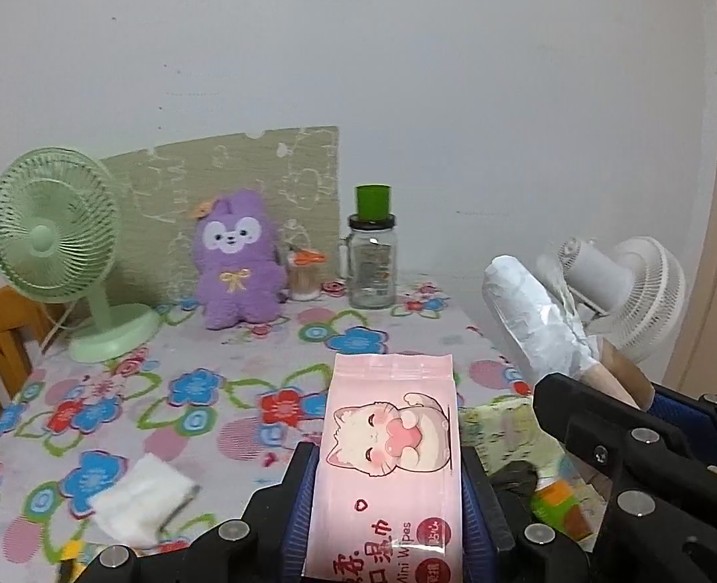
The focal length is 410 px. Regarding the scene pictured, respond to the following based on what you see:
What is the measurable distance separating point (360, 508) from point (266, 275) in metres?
0.537

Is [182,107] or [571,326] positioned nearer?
[571,326]

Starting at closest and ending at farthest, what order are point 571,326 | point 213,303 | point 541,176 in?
point 571,326
point 213,303
point 541,176

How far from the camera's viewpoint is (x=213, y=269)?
589 mm

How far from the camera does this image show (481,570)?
2.62 inches

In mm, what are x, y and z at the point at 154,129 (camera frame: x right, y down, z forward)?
(-343, -283, 591)

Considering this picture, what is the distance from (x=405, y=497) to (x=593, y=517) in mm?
244

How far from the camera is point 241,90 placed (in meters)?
0.602

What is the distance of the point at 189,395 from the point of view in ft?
1.453

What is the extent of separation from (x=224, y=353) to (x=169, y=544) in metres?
0.298

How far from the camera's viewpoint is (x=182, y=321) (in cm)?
62.9

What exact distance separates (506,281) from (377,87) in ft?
2.003

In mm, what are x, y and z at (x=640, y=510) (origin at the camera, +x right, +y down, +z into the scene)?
(44, 33, 46)

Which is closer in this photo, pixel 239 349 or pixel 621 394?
pixel 621 394

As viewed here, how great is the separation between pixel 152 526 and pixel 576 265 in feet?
2.399

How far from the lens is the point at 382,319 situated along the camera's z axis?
60.3cm

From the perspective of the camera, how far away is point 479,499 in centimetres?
8.4

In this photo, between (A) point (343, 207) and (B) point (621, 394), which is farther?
(A) point (343, 207)

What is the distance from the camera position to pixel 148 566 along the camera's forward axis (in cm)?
6.2

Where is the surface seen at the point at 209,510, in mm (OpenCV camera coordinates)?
(-130, 179, 294)

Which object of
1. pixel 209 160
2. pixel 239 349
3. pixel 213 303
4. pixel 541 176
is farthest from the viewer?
pixel 541 176

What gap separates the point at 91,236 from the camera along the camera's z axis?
438mm

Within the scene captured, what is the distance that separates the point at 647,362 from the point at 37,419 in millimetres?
1466
